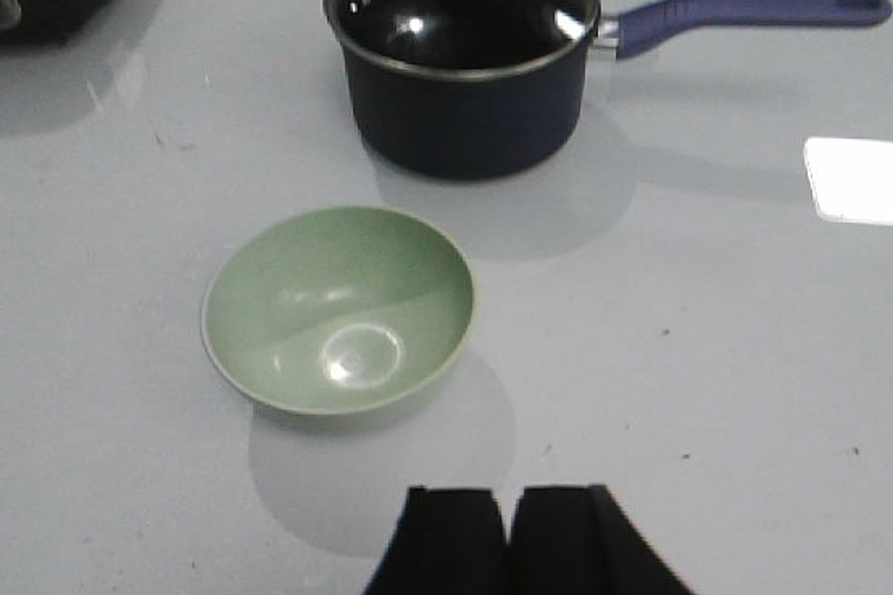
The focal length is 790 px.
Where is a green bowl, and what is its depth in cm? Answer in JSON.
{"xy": [339, 315], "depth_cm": 46.6}
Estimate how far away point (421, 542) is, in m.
0.098
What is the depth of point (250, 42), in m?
0.622
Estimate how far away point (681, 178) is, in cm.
54.0
